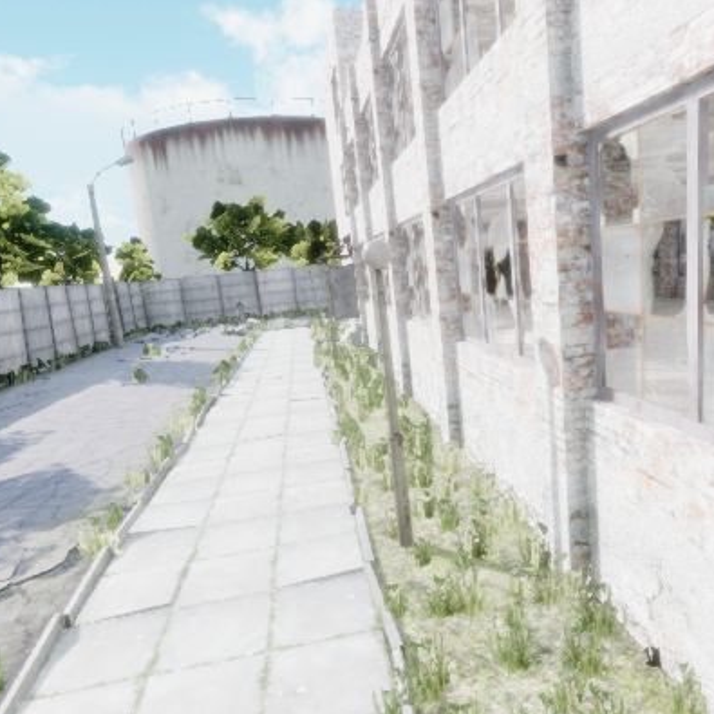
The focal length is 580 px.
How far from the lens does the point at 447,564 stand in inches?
239

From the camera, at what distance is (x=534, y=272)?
17.2ft

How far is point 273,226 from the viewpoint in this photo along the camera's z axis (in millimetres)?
51661

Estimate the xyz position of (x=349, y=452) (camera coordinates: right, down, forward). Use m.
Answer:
(-0.08, 1.72, 10.32)

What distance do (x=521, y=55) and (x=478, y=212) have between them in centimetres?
286

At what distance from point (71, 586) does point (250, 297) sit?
137 ft

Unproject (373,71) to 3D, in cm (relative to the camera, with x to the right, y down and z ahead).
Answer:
(43, -629, 1298)

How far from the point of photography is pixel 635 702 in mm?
3870

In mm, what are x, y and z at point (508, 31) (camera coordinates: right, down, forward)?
(1536, -3225, 5713)

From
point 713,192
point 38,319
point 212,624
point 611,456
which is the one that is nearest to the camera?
point 611,456

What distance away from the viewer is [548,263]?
16.1ft

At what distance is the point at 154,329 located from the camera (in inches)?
1816

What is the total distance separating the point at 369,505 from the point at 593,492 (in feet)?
11.9

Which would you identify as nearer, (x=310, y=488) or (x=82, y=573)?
(x=82, y=573)

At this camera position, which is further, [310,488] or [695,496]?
[310,488]

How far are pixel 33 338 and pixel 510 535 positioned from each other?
26619 millimetres

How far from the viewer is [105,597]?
6407 millimetres

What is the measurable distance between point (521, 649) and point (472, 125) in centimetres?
588

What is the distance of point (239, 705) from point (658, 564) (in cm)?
336

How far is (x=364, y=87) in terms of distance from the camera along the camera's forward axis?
15884mm

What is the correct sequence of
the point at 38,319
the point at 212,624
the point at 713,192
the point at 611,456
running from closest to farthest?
the point at 611,456
the point at 212,624
the point at 713,192
the point at 38,319

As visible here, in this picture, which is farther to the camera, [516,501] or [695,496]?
[516,501]

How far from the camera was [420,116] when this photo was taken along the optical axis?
9010 mm
